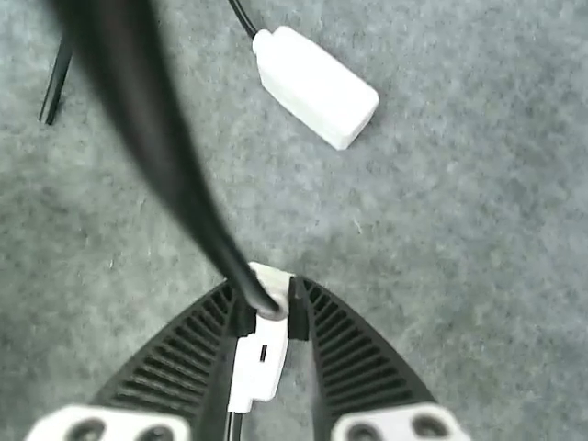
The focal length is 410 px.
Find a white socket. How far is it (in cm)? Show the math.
Position in the image: (317, 84)
Edge pixels: (253, 40), (364, 126)
Size in pixels = √((364 - 253)² + (126 - 40)²) = 140 px
True size ≈ 5.8 cm
Distance = focal length × true size / size in pixels = 410 × 5.8 / 140 = 17.0 cm
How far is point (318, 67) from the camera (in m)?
0.16
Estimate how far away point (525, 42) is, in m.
0.19
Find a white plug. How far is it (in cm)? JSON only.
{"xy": [260, 358], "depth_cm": 16.3}
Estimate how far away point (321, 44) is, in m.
0.19
